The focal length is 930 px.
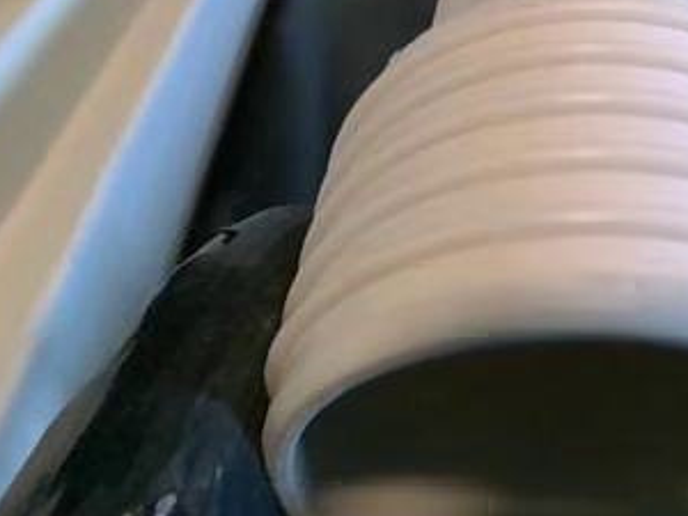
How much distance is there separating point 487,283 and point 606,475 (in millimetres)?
32

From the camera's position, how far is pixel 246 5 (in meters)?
0.346

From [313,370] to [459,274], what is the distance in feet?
0.039

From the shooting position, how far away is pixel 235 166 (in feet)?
0.854

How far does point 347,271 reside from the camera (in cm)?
6.2

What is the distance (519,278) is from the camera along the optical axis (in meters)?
0.053

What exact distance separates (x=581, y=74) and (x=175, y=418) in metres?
0.035

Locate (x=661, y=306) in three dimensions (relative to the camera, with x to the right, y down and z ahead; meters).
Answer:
(0.018, 0.003, 0.051)

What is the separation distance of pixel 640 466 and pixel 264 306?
3.4 centimetres

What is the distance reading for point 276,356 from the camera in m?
0.066

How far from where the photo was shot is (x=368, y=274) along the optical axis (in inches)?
2.38

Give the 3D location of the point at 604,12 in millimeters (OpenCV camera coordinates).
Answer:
(19, -18, 64)

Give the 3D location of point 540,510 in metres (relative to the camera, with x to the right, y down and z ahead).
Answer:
(0.016, 0.021, 0.078)

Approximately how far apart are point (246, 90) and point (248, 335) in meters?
0.240

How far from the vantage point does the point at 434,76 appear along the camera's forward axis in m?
0.068

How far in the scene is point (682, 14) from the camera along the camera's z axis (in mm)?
65

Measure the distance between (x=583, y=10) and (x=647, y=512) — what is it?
0.041 m

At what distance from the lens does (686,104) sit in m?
0.059
